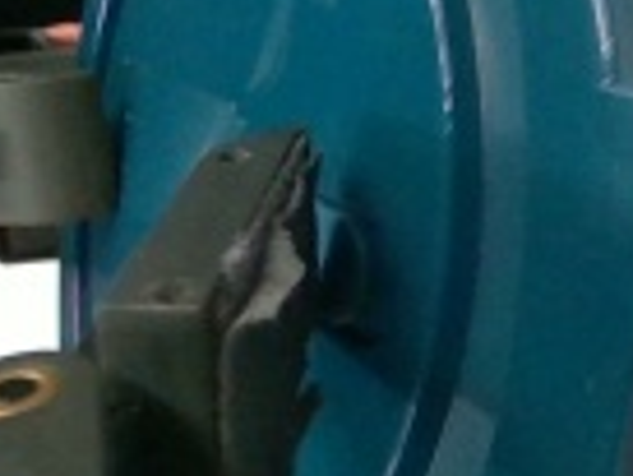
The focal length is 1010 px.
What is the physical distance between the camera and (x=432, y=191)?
0.086 metres

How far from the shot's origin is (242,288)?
0.253 ft

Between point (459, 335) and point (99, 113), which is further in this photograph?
point (99, 113)

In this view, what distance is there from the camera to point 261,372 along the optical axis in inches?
3.04

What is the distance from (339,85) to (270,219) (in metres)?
0.023

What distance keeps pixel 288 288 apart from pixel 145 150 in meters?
0.101

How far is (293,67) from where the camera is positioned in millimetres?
116

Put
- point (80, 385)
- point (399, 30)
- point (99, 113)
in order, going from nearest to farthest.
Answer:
point (80, 385)
point (399, 30)
point (99, 113)

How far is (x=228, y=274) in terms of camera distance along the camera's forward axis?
2.95 inches

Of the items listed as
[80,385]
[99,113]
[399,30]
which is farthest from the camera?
[99,113]

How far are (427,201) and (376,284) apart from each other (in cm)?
1.2

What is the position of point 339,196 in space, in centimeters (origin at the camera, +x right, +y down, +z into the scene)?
(0.3, -0.4, 10.2)

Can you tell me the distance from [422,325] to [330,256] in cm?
1.7

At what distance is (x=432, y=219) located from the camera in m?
0.086

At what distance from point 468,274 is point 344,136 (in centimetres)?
2.4

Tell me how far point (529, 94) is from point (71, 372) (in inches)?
1.51

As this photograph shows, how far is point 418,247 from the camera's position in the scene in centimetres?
8.8

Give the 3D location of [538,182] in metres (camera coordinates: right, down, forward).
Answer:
(0.017, -0.004, 0.076)

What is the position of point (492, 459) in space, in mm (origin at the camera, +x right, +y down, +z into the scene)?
(14, 18, 82)

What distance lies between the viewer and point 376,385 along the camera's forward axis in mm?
95

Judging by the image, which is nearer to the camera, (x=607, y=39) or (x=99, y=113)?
(x=607, y=39)

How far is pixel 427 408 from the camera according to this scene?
0.088 m
